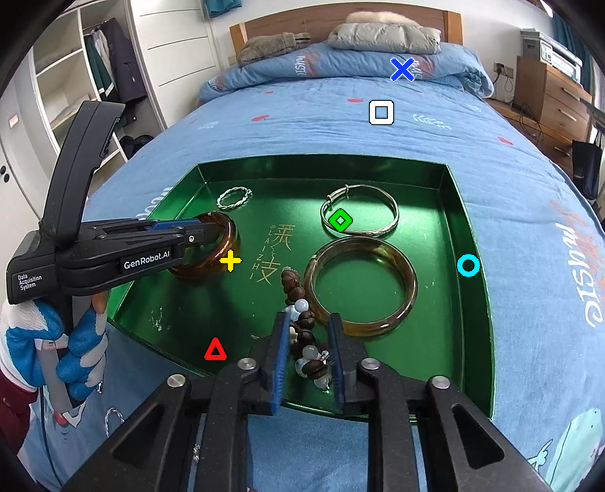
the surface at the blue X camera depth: 29 inches
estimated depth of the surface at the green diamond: 8 inches
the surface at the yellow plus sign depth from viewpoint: 7 inches
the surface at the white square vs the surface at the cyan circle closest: The surface at the cyan circle
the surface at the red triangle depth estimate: 6 inches
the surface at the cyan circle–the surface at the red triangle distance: 7 inches
